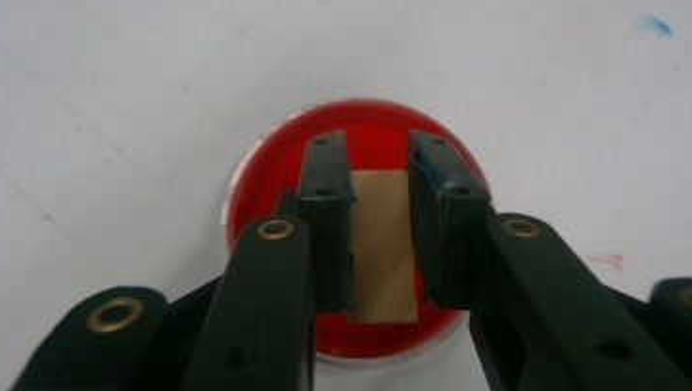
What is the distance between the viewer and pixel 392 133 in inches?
5.11

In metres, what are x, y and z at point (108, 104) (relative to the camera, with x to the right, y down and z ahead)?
(-0.083, -0.032, 0.146)

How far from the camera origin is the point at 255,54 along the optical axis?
0.15 metres

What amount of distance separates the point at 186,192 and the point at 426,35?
0.336 ft

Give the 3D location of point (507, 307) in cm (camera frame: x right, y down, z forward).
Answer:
(2.6, 1.8, 6.7)

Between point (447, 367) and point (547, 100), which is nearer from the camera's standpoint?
point (447, 367)

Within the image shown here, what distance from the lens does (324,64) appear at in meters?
0.15

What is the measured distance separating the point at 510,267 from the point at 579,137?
10.0cm

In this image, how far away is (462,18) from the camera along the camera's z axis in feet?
0.51

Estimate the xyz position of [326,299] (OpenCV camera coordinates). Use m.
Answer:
(-0.004, 0.021, 0.084)

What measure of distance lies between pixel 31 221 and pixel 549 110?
0.583 ft

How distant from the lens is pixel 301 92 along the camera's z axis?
0.483ft

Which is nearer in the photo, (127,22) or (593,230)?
(593,230)

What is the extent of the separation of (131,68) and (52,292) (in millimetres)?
79

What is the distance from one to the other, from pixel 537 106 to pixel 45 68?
6.94 inches

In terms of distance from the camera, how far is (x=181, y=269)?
0.13 metres

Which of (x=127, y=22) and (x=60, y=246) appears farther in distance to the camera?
(x=127, y=22)

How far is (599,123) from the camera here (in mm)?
145

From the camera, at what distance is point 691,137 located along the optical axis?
14.3 centimetres

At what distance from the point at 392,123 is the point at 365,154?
0.042 feet

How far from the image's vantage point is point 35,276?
0.425 feet
